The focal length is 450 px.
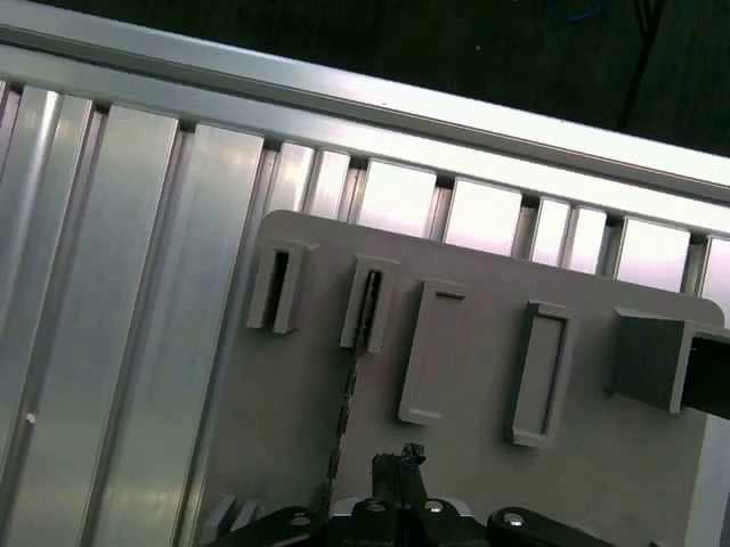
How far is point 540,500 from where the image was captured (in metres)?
0.193

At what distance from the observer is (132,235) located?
0.647 feet

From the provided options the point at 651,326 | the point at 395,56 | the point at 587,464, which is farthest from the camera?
the point at 395,56

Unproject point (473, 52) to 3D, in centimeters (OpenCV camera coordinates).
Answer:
(25.4, -52.1, 103.0)

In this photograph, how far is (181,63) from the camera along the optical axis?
0.200 m

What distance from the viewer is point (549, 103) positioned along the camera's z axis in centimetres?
102.9

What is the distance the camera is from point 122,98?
0.199 m

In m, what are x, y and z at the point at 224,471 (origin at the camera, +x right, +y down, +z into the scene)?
(-0.059, 0.082, 0.192)

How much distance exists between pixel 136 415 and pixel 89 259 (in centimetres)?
7.2

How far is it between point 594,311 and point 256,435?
0.511 feet

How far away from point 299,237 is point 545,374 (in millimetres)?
117

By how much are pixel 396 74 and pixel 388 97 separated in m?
0.908

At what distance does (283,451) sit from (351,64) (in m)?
1.000

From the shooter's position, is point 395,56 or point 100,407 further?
point 395,56

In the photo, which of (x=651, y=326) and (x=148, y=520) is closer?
(x=651, y=326)

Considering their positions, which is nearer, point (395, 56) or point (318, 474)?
point (318, 474)

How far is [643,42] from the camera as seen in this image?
3.111ft

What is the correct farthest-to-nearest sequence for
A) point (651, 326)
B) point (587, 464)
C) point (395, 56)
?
point (395, 56) > point (587, 464) > point (651, 326)

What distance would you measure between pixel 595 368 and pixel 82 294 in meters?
0.226

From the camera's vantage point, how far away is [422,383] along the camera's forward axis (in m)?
0.183

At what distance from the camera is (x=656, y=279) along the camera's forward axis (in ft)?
0.663

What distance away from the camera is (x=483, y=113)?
202mm

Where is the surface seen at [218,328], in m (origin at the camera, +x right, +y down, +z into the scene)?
(-0.063, 0.021, 0.197)
